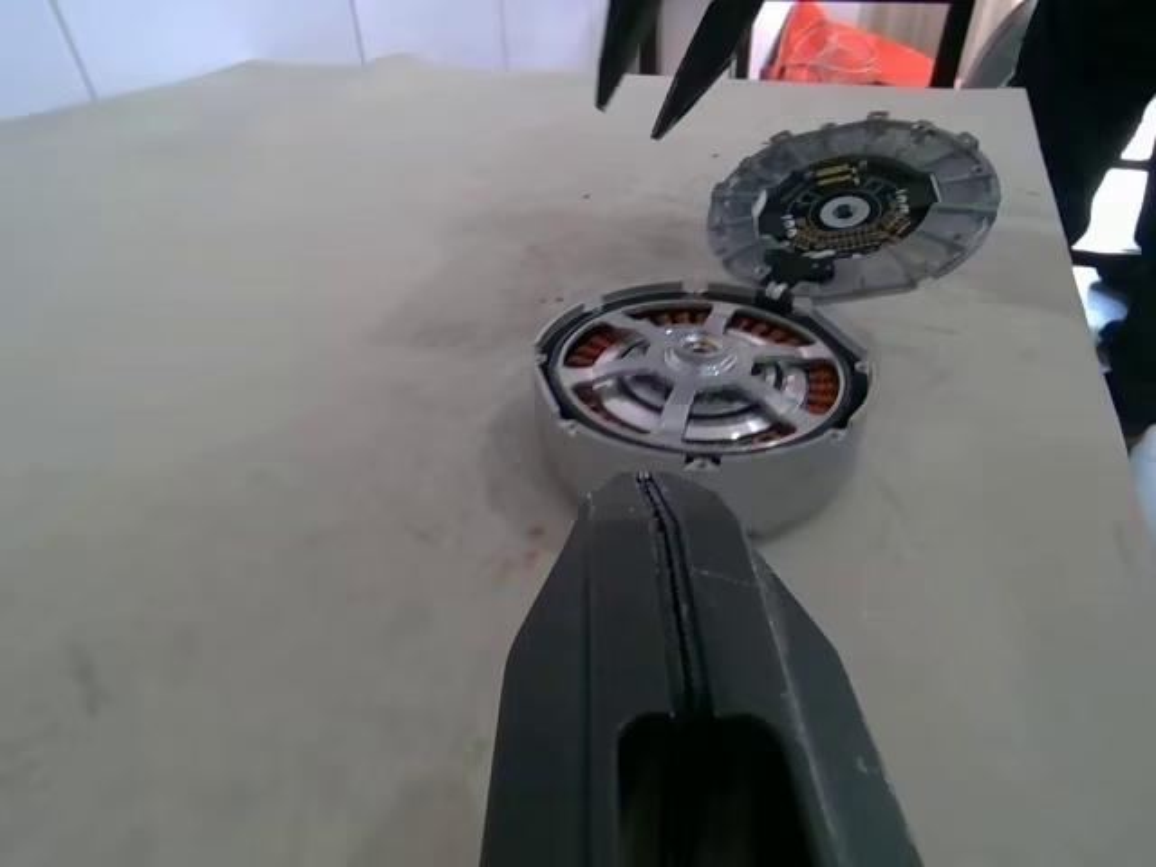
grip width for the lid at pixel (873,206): 9.5cm
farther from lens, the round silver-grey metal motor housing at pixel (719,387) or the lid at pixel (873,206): the lid
